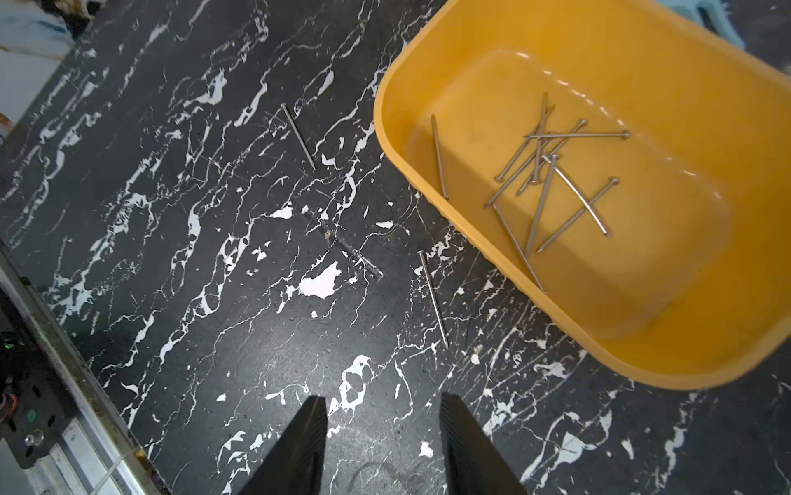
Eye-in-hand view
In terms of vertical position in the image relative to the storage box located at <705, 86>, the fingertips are further down.
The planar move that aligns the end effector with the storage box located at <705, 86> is 19.0 cm to the right and 9.5 cm up.
